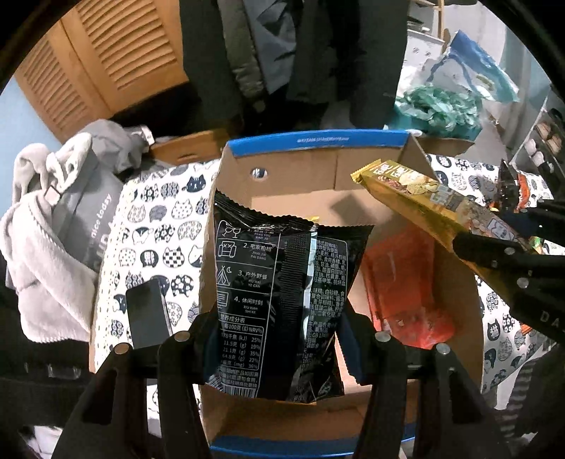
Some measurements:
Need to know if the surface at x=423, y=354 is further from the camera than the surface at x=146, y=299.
no

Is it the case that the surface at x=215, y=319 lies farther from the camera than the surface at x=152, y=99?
no

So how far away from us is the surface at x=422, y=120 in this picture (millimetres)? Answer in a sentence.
The camera is 369 millimetres from the surface at x=422, y=120.

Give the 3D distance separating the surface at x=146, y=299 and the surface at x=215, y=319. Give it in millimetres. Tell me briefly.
approx 259 millimetres

